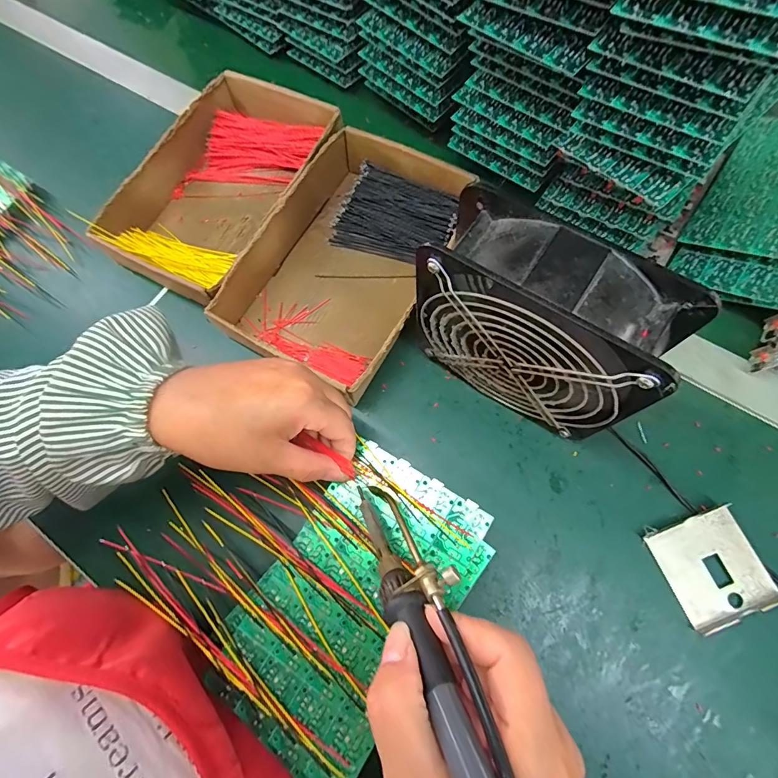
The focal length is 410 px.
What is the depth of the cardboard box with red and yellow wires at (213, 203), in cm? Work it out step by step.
Edges: (280, 86), (141, 275)
Physical size ≈ 23.2 cm
Size in the image = sqrt((280 - 141)^2 + (275 - 86)^2) = 235 px
Depth = focal length * physical size / size in the image = 410 * 23.2 / 235 = 40.5 cm
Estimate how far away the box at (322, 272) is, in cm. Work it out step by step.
Edges: (394, 142), (280, 357)
Physical size ≈ 22.2 cm
Size in the image = sqrt((394 - 280)^2 + (357 - 142)^2) = 243 px
Depth = focal length * physical size / size in the image = 410 * 22.2 / 243 = 37.5 cm
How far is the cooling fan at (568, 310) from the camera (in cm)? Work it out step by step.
Edges: (415, 257), (676, 387)
Physical size ≈ 19.9 cm
Size in the image = sqrt((676 - 415)^2 + (387 - 257)^2) = 292 px
Depth = focal length * physical size / size in the image = 410 * 19.9 / 292 = 27.9 cm
